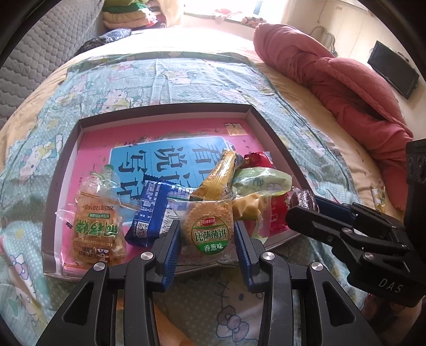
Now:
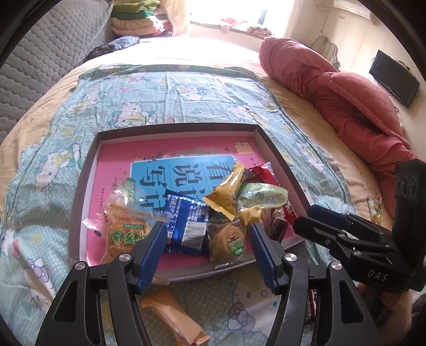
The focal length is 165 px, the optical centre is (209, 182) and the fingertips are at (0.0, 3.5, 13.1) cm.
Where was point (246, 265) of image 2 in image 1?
[233, 263]
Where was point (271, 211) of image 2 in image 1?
[271, 199]
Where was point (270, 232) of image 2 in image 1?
[271, 224]
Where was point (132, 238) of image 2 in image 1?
[96, 229]
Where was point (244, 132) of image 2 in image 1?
[236, 113]
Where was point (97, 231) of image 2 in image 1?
[68, 223]
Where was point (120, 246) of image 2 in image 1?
[84, 239]
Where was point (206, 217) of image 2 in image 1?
[188, 205]
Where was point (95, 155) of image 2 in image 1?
[75, 143]
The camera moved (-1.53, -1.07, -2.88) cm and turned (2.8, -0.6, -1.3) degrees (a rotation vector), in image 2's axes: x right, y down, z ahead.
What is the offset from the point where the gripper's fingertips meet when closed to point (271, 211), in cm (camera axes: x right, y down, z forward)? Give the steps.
In image 1: (271, 199)
Lens distortion: small
With the camera's turn undone = (271, 199) rotated by (-2.8, 0.6, 1.3) degrees = (273, 209)
Parallax in x = 273 − 271 = 2 px, too small to triangulate
Depth ≈ 18.6 cm
Right of the camera ≈ 7.4 cm
Down from the camera ≈ 3.5 cm
Offset = (right, down, depth) − fingertips = (7.4, 3.5, 18.6) − (0.0, 3.5, 13.1) = (7.4, 0.0, 5.5) cm
If I closed now, would that point be between the fingertips? no
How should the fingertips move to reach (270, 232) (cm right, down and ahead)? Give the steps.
In image 1: (271, 224)
Lens distortion: small
With the camera's turn undone = (271, 224) rotated by (-2.8, 0.6, 1.3) degrees = (273, 234)
Parallax in x = 273 − 270 = 3 px, too small to triangulate
Depth ≈ 17.4 cm
Right of the camera ≈ 7.0 cm
Down from the camera ≈ 5.8 cm
Offset = (right, down, depth) − fingertips = (7.0, 5.8, 17.4) − (0.0, 3.5, 13.1) = (7.0, 2.3, 4.3) cm
If I closed now, would that point be between the fingertips? no
